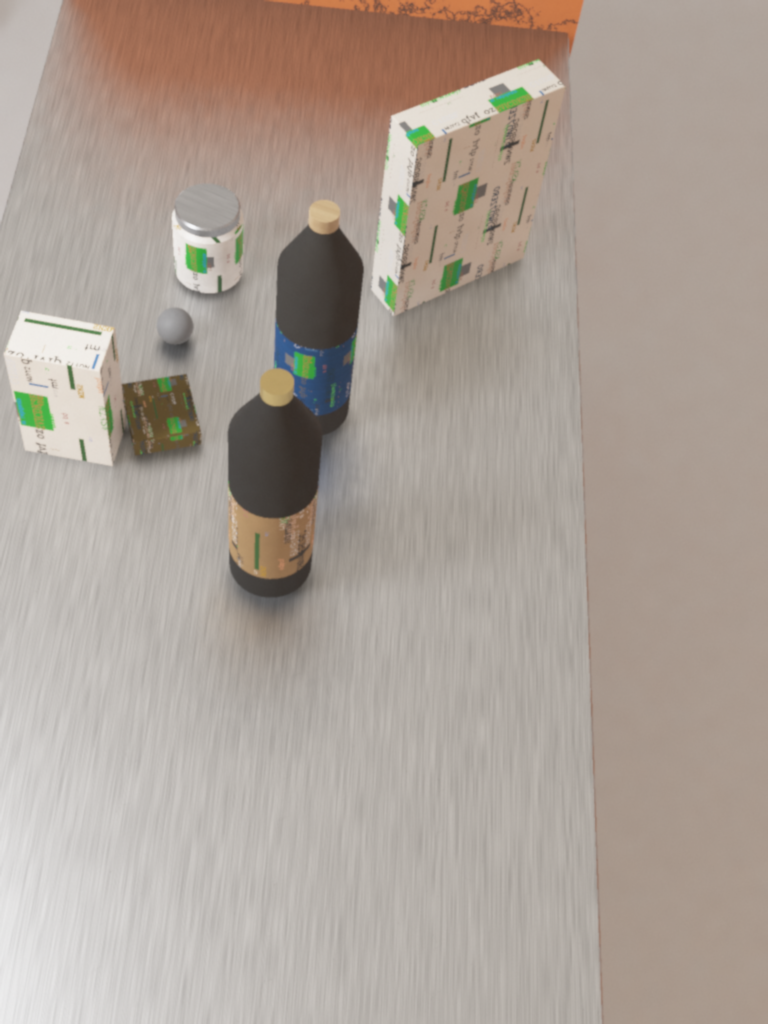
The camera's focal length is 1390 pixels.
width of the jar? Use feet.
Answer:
0.3
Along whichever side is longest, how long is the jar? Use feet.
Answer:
0.4
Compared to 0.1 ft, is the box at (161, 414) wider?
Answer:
Yep.
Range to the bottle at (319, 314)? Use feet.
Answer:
4.6
